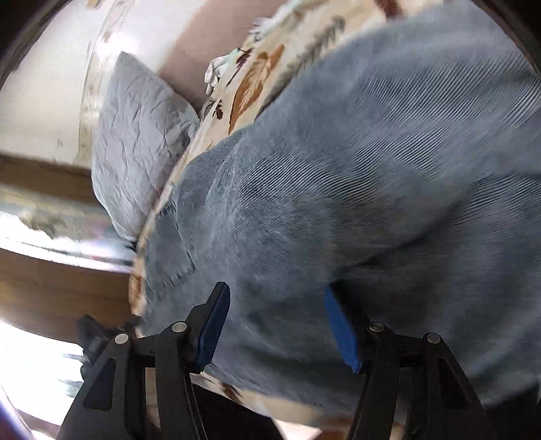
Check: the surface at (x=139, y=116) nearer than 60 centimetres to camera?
Yes

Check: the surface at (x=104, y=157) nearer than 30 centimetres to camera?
No

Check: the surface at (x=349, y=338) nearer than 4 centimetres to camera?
No

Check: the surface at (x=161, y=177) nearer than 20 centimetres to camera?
No

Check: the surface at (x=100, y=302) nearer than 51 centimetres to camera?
No

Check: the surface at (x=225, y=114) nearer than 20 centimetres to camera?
No

